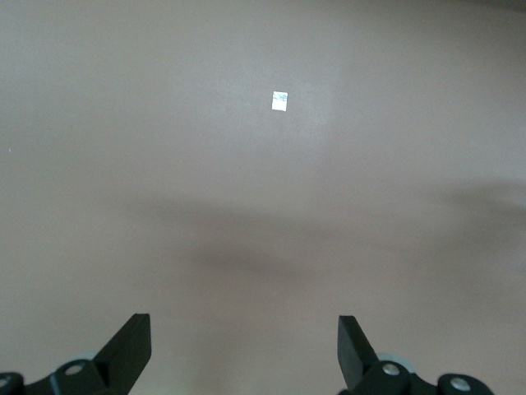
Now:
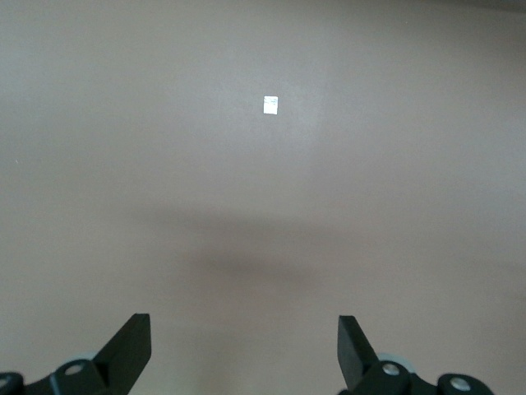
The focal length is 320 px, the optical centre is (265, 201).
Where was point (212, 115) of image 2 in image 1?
[218, 109]
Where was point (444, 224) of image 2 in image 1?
[452, 230]
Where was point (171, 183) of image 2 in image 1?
[172, 178]
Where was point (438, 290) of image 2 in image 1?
[442, 297]
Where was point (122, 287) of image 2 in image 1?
[117, 285]
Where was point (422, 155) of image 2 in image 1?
[433, 158]
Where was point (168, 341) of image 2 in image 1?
[164, 341]
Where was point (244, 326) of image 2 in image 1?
[243, 328]
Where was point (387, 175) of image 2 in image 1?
[396, 178]
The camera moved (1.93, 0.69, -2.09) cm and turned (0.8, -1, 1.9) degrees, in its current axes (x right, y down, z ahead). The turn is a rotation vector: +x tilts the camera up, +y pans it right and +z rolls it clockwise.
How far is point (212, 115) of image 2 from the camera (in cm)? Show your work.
Match in image 1: (218, 109)
Lens distortion: small
Without the rotation = (218, 109) rotated by (-0.8, 1, -1.9) degrees = (221, 116)
Disparity in x = 221 - 212 = 9 px, too small to triangulate
Depth ≈ 57.2 cm
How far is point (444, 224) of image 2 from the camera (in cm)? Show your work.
Match in image 1: (452, 230)
Lens distortion: small
Without the rotation = (452, 230) rotated by (-0.8, 1, -1.9) degrees = (461, 228)
Disparity in x = 461 - 444 = 17 px
Pixels from centre = 461 - 265 = 196 px
Depth = (focal length × move right - pixels from centre × move ahead) / disparity = (320 × 1.93 - 196 × (-2.09)) / 17 = (617.6 - (-409.64)) / 17 = 1027.24 / 17 = 60.4 cm
